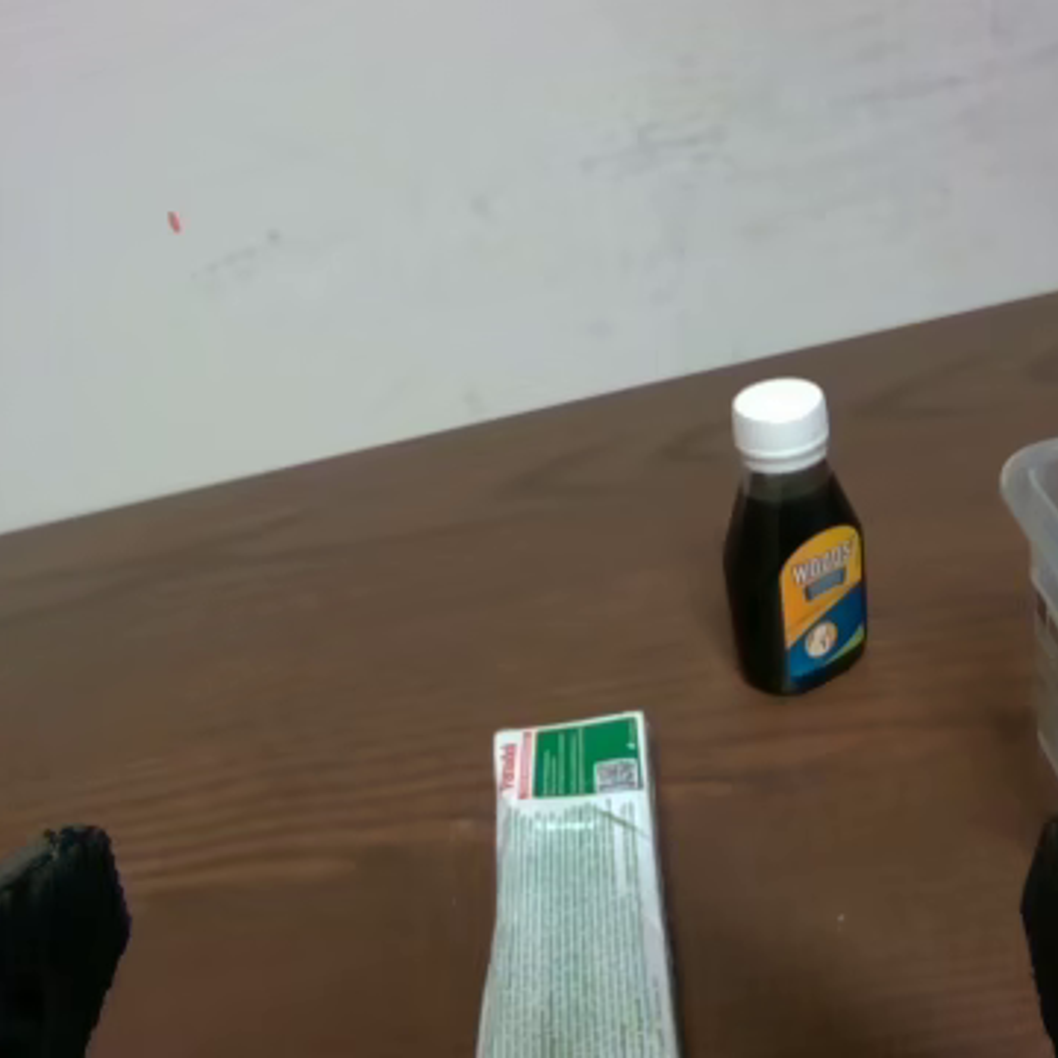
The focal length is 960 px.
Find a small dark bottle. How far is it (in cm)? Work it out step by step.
Pixel: (794, 533)
Endpoints: (725, 541), (860, 533)
Apparent size = sqrt((860 - 725)^2 + (541 - 533)^2) = 135 px
Actual size ≈ 4.5 cm
Depth = focal length * actual size / apparent size = 960 * 4.5 / 135 = 32.0 cm
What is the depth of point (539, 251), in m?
0.571
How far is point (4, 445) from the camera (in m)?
0.620
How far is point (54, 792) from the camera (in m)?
0.400
